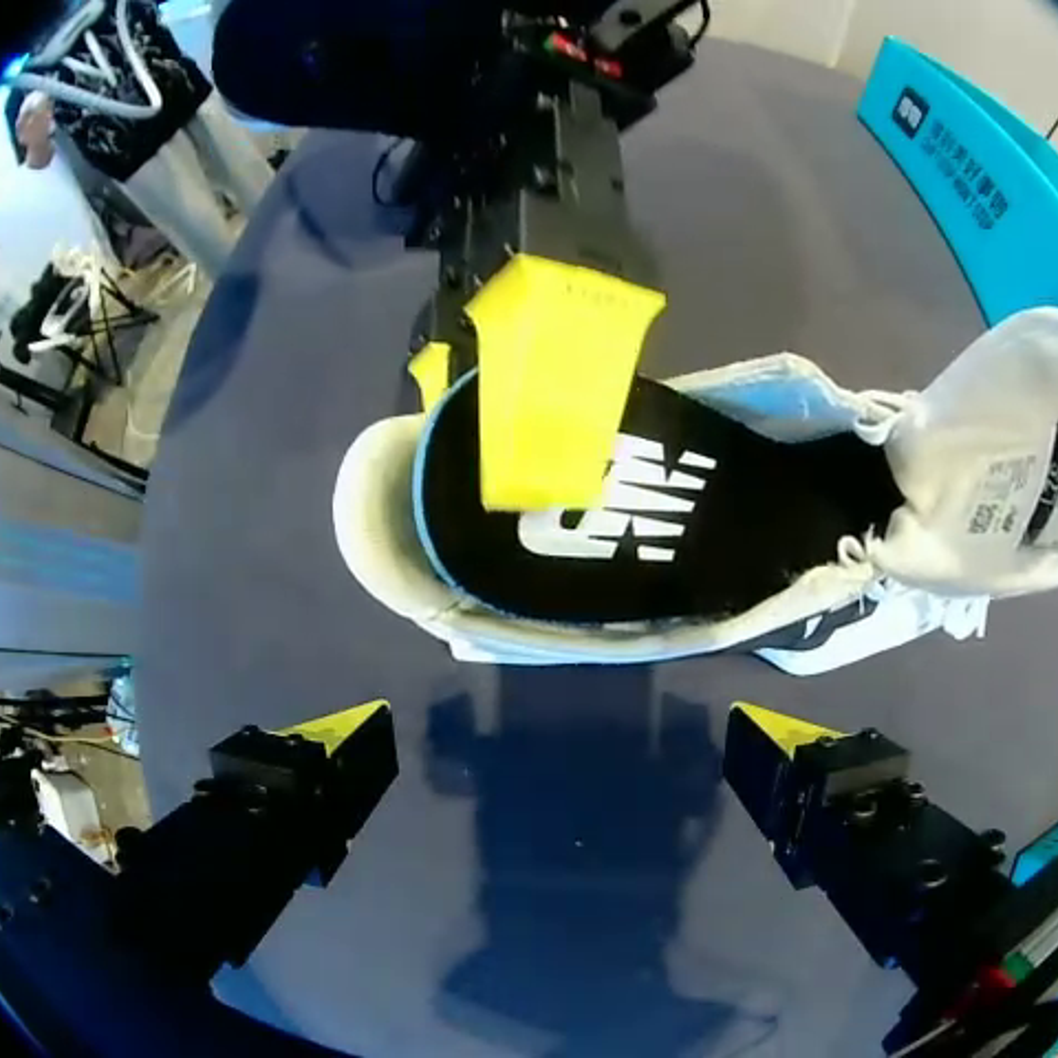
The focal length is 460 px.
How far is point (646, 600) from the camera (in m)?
0.112
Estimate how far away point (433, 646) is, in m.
0.206
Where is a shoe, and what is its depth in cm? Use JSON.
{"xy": [792, 519], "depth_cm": 11.6}
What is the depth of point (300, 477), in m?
0.225
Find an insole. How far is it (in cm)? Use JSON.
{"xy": [719, 512], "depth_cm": 11.2}
